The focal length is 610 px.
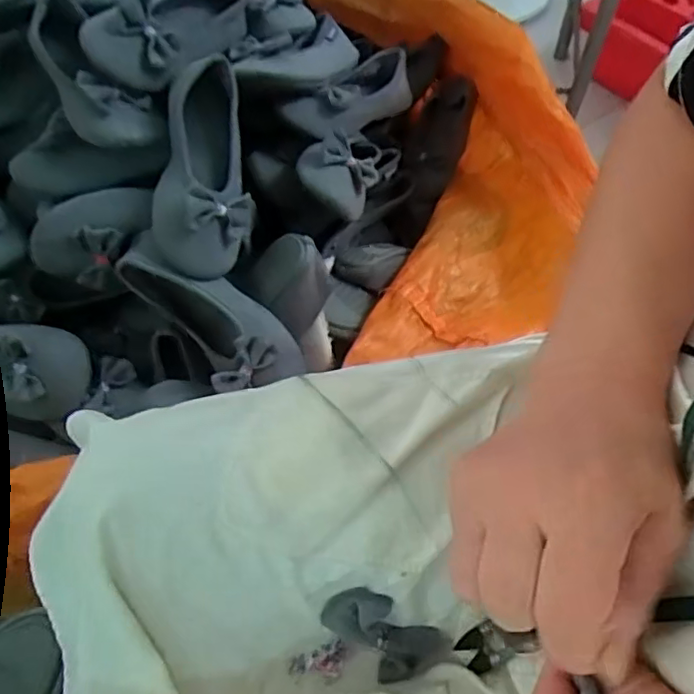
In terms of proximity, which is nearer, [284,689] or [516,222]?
[284,689]

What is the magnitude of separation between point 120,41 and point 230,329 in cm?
33.3

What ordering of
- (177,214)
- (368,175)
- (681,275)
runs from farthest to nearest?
(368,175), (177,214), (681,275)

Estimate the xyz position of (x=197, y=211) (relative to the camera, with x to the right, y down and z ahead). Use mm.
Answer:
(-150, -136, 617)

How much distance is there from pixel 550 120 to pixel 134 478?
68.5 centimetres

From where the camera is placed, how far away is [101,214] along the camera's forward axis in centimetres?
65.1

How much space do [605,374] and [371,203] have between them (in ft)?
2.320

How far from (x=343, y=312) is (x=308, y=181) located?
158mm

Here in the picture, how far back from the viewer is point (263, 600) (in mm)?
367

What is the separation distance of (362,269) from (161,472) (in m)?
0.456

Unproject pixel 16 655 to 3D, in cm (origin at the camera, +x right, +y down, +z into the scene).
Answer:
(-26.4, 24.6, 49.0)

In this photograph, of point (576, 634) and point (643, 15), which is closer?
point (576, 634)

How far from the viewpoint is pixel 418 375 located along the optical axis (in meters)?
0.405

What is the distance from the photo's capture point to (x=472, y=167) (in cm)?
93.3

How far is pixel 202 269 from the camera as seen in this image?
64.6 cm

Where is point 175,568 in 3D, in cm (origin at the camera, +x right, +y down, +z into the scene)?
(-9.7, 12.6, 34.9)

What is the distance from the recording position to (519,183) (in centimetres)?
84.9

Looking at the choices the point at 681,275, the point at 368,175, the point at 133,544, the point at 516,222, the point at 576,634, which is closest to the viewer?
the point at 576,634

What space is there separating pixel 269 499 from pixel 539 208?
0.635 m

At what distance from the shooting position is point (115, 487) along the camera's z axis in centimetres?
35.0

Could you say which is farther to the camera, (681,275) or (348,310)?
(348,310)

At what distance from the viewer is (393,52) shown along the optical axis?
2.849 ft

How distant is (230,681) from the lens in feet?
1.227
